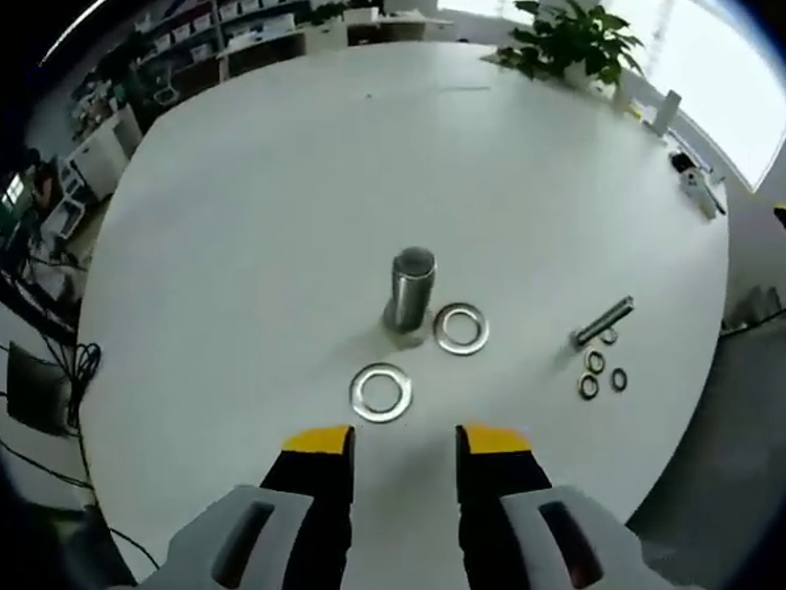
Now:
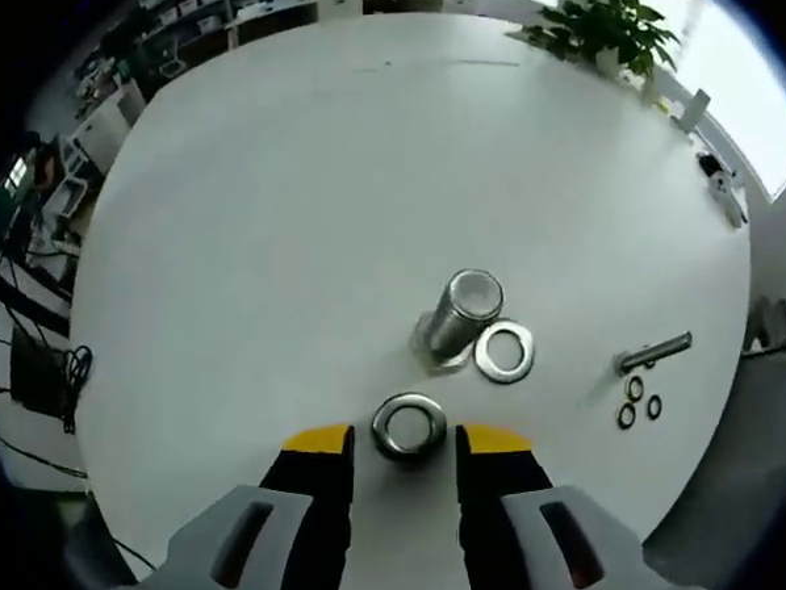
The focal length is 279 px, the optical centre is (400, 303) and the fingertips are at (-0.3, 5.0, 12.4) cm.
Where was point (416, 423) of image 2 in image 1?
[386, 390]
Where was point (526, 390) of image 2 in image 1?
[484, 362]
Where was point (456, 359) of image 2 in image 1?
[417, 332]
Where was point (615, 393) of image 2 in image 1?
[574, 366]
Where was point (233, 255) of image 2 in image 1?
[233, 264]
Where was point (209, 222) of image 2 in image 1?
[211, 237]
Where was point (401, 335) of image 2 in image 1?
[372, 318]
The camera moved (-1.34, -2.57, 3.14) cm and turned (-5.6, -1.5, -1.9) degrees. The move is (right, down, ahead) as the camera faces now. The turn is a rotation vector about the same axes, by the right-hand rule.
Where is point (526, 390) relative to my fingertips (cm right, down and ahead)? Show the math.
Same point in image 1: (484, 362)
Lens distortion: too large to triangulate
Depth by eye ≈ 13.6 cm
Right of the camera ≈ 6.9 cm
Down from the camera ≈ 4.8 cm
Offset = (right, down, depth) − fingertips = (6.9, 4.8, 13.6) − (-0.3, 5.0, 12.4) = (7.2, -0.2, 1.2) cm
If I closed now, would that point be between the fingertips? no
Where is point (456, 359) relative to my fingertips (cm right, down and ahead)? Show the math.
Same point in image 1: (417, 332)
Lens distortion: small
With the camera's turn undone = (417, 332) rotated by (5.6, 1.5, 1.9) degrees = (424, 305)
Shift in y = 305 − 359 = -54 px
Pixels from centre = 305 − 303 = 2 px
Depth = (focal length × move down − pixels from centre × move ahead) ÷ shift = (279 × (-2.57) − 2 × 3.14) ÷ (-54) = (-717.03 − 6.28) ÷ (-54) = -723.31 ÷ (-54) = 13.4 cm
Right of the camera ≈ 2.8 cm
Down from the camera ≈ 2.8 cm
Offset = (right, down, depth) − fingertips = (2.8, 2.8, 13.4) − (-0.3, 5.0, 12.4) = (3.1, -2.2, 1.0) cm
If I closed now, would that point be between the fingertips? no
